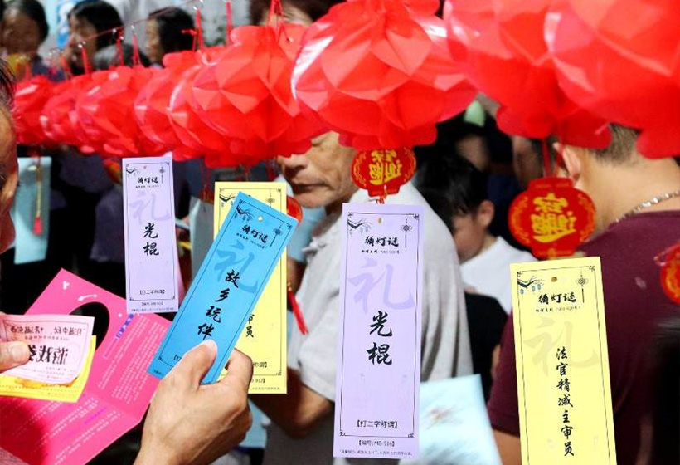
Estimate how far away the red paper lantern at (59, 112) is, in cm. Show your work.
Edges: (58, 82), (60, 144)
True span ≈ 13.2 cm
Apparent span = √((60 - 58)² + (144 - 82)²) = 62 px
Focal length ≈ 860 px
Depth = focal length × true span / apparent span = 860 × 13.2 / 62 = 183.1 cm
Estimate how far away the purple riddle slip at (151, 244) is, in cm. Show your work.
Edges: (149, 156), (154, 313)
True span ≈ 20.5 cm
Apparent span = √((154 - 149)² + (313 - 156)²) = 157 px
Depth = focal length × true span / apparent span = 860 × 20.5 / 157 = 112.3 cm
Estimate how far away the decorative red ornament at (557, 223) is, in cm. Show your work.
Edges: (508, 218), (595, 218)
True span ≈ 7.8 cm
Apparent span = 595 - 508 = 87 px
Depth = focal length × true span / apparent span = 860 × 7.8 / 87 = 77.1 cm
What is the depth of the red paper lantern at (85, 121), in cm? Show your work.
Edges: (90, 73), (86, 152)
True span ≈ 15.5 cm
Apparent span = √((90 - 86)² + (152 - 73)²) = 79 px
Depth = focal length × true span / apparent span = 860 × 15.5 / 79 = 168.7 cm
